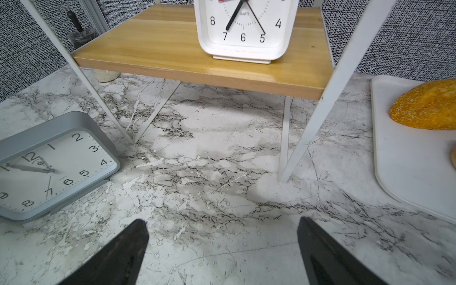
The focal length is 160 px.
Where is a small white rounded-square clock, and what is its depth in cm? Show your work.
Location: (244, 29)
Endpoints: (197, 31), (291, 31)
Size in pixels = 291 − 197 = 94 px
Real size ≈ 8.5 cm
Distance from the camera = focal length × real size / size in pixels = 160 × 8.5 / 94 = 14.5 cm
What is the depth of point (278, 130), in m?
0.324
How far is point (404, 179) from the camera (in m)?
0.243
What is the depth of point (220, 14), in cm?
14.7
